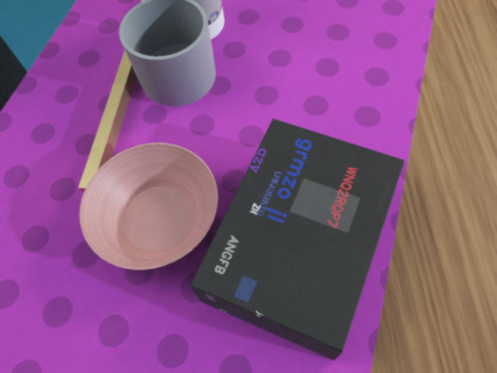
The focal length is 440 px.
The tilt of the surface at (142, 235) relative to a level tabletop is 0°.
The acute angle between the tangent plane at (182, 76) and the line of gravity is 1°.
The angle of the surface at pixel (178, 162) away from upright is 37°.
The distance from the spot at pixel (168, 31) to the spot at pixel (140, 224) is 160 mm.
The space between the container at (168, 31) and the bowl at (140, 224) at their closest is 52 mm.
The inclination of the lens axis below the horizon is 62°.
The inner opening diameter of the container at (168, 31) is 58 mm.
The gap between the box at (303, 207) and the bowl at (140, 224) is 8 mm.
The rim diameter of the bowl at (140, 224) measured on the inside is 85 mm.
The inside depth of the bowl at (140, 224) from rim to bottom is 25 mm.
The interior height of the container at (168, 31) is 45 mm.
